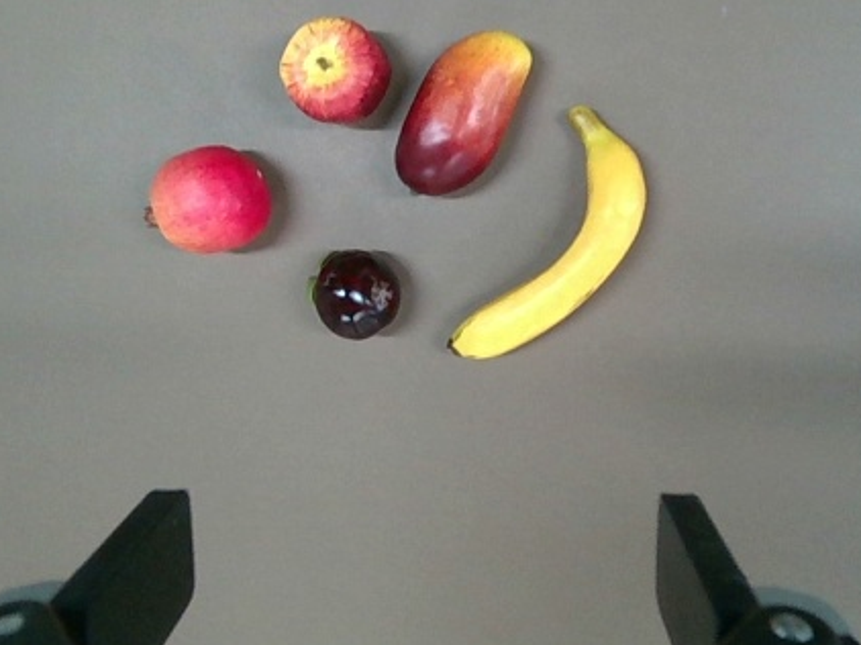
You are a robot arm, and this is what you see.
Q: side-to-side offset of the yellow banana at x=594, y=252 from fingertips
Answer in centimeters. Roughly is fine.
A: right: 9
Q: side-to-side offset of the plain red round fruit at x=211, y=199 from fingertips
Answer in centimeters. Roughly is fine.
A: left: 16
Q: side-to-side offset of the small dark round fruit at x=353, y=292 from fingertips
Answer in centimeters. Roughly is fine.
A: left: 7
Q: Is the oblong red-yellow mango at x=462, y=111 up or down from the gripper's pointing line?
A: up
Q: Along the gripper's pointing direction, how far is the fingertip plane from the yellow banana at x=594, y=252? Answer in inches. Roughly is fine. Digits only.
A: 14
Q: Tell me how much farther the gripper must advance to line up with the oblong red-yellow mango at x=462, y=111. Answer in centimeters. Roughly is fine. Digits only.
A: 35
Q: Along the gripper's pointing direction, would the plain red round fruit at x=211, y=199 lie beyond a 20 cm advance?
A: yes
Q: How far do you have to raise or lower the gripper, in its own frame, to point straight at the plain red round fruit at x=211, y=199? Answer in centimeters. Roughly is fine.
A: up: 5
